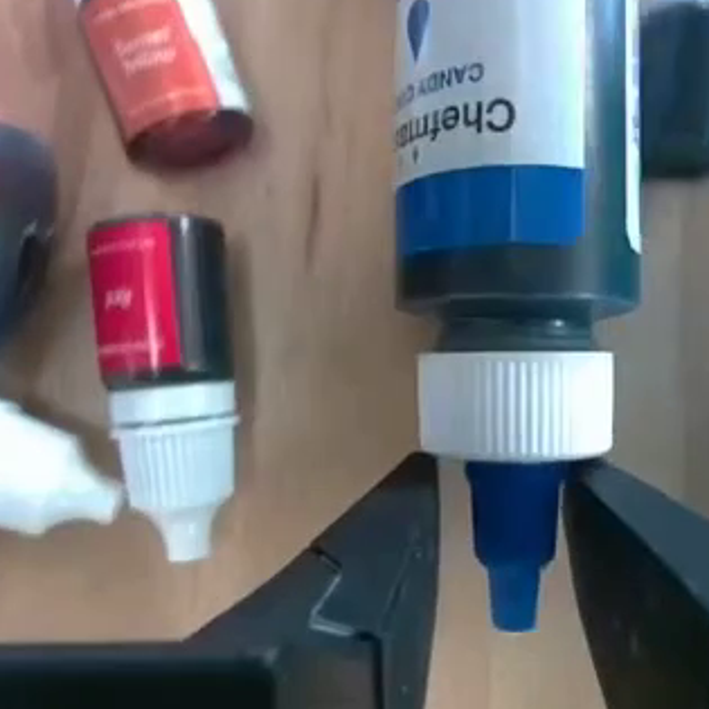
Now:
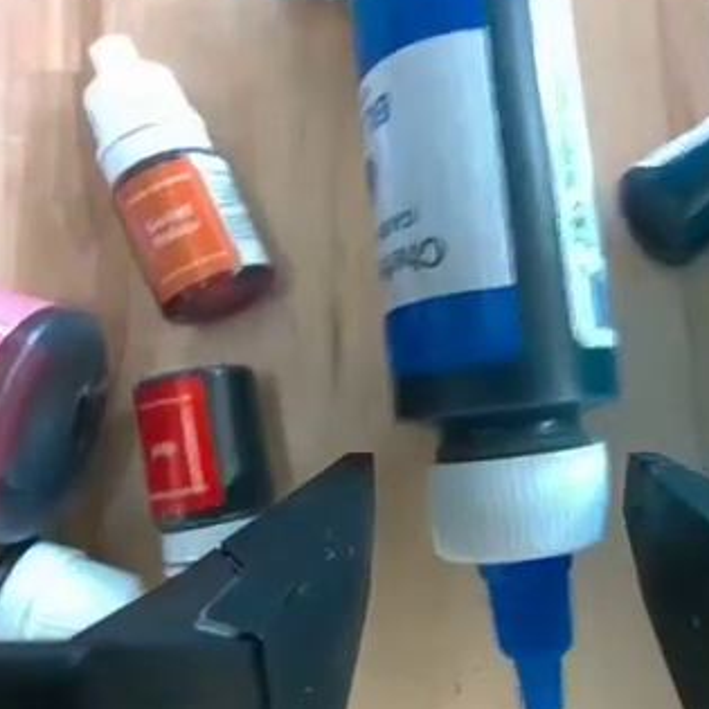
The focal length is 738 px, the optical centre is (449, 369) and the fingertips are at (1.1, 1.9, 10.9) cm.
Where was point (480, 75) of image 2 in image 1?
out of view
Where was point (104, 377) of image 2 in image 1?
[54, 220]
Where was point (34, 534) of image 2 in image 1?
out of view
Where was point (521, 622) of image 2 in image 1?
[501, 529]
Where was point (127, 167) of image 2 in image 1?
out of view
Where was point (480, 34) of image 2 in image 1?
out of view
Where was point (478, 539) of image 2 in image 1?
[472, 435]
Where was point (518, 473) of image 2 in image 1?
[526, 371]
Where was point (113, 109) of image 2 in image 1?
out of view
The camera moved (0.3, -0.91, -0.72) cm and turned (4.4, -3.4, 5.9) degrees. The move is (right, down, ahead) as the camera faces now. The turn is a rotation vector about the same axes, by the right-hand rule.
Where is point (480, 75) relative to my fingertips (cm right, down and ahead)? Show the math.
Same point in image 1: out of view, so can't triangulate
Depth by eye ≈ 9.8 cm
Right of the camera = (x - centre x) × depth / focal length = (480 - 449) × 9.8 / 738 = 0.4 cm
Down from the camera = (y - centre y) × depth / focal length = (75 - 369) × 9.8 / 738 = -3.9 cm
Offset = (right, down, depth) - fingertips = (0.4, -3.9, 9.8) - (1.1, 1.9, 10.9) = (-0.7, -5.8, -1.1) cm
Would the fingertips close on that exact spot? no
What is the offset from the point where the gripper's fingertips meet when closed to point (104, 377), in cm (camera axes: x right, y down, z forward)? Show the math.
Same point in image 1: (54, 220)
Lens distortion: small
Without the rotation = (54, 220) rotated by (-4.4, 3.4, -5.9) degrees = (103, 319)
Parallax in y = 319 - 377 = -58 px
Pixels from centre = 319 - 369 = -50 px
Depth = (focal length × move down - pixels from centre × move ahead) / parallax = (738 × (-0.91) - (-50) × (-0.72)) / (-58) = (-671.58 - 36) / (-58) = -707.58 / (-58) = 12.2 cm
Right of the camera = (x - centre x) × depth / focal length = (104 - 449) × 12.2 / 738 = -5.7 cm
Down from the camera = (y - centre y) × depth / focal length = (377 - 369) × 12.2 / 738 = 0.1 cm
Offset = (right, down, depth) - fingertips = (-5.7, 0.1, 12.2) - (1.1, 1.9, 10.9) = (-6.8, -1.8, 1.3) cm
Would the fingertips close on that exact spot? no
